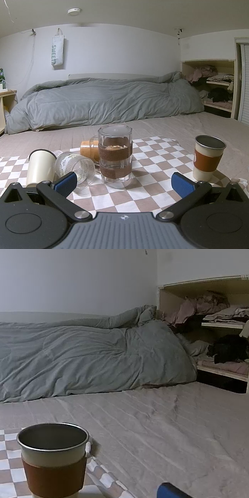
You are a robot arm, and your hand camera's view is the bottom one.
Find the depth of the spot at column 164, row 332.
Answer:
About 160 cm.
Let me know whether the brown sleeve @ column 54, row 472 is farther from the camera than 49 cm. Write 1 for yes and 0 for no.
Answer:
0
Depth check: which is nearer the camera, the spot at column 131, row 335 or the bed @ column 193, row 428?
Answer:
The bed @ column 193, row 428.
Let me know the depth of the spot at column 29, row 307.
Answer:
About 143 cm.
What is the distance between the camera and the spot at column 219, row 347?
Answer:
About 163 cm.
